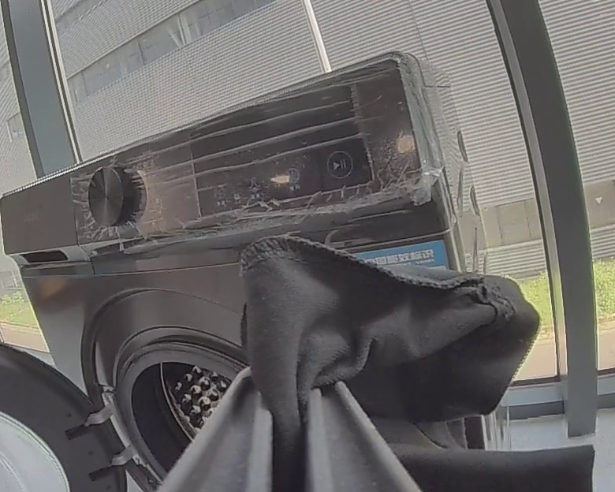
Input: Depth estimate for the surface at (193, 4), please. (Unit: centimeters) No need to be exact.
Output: 96
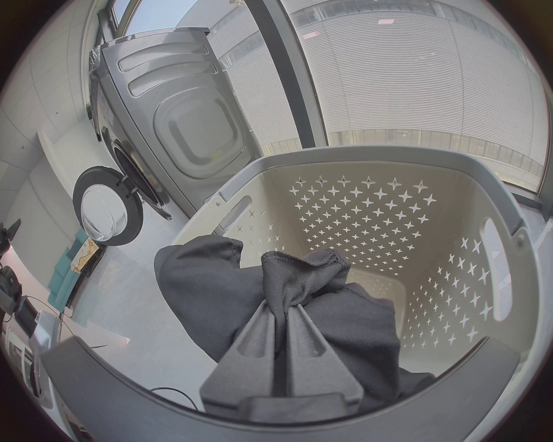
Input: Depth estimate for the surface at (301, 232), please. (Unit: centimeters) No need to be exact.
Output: 38
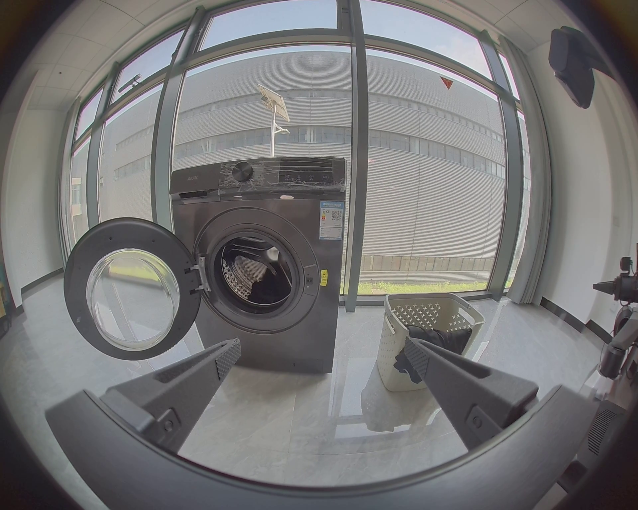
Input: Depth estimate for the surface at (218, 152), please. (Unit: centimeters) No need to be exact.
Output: 101
